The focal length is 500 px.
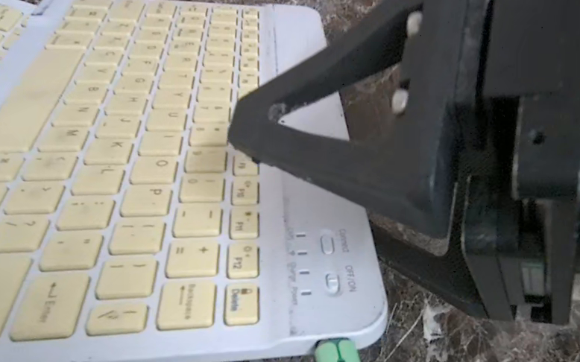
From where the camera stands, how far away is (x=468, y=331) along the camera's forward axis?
226mm

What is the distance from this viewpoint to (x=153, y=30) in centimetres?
28.5

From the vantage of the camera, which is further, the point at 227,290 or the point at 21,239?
the point at 21,239

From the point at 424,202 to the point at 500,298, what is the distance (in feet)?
0.191

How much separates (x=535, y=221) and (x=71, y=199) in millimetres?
143

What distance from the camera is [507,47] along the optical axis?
0.106m

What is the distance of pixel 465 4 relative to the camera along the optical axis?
0.117 metres

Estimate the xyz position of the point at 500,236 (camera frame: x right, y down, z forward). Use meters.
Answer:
(0.050, 0.012, 0.111)

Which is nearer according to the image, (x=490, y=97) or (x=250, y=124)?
(x=490, y=97)

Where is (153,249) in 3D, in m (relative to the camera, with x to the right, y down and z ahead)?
(-0.039, 0.021, 0.160)

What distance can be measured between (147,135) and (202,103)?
0.029m

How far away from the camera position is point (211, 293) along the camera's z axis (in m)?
0.146

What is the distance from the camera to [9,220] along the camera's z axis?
0.568ft

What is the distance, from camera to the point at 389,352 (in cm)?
22.0

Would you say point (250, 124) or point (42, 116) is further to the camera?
point (42, 116)

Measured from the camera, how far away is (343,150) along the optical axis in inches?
4.97

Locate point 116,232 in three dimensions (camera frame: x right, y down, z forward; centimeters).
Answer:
(-5.1, 1.6, 16.7)

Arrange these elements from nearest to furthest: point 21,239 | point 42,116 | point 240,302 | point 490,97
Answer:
point 490,97 → point 240,302 → point 21,239 → point 42,116

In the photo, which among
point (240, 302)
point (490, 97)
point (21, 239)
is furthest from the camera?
point (21, 239)

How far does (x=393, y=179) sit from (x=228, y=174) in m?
0.087

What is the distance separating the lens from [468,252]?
11.7cm

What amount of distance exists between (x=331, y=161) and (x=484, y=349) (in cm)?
14.8
